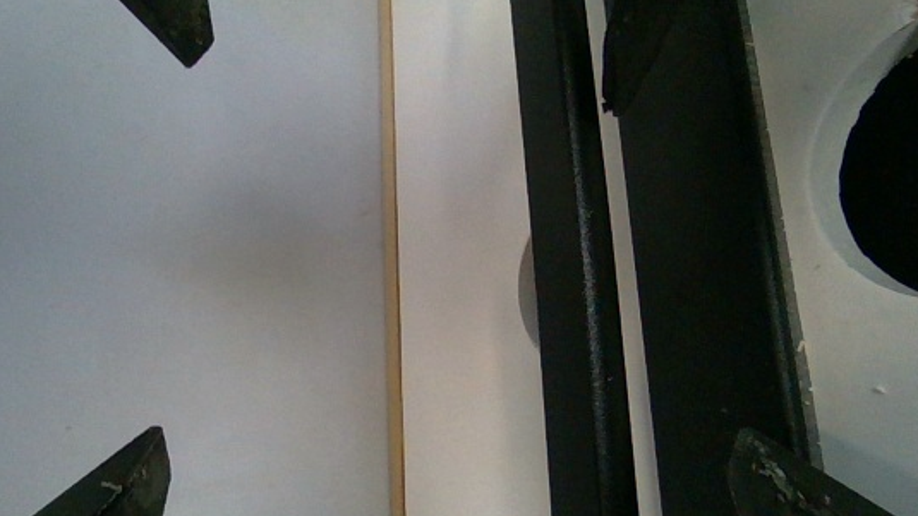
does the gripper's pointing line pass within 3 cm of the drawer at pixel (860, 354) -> nope
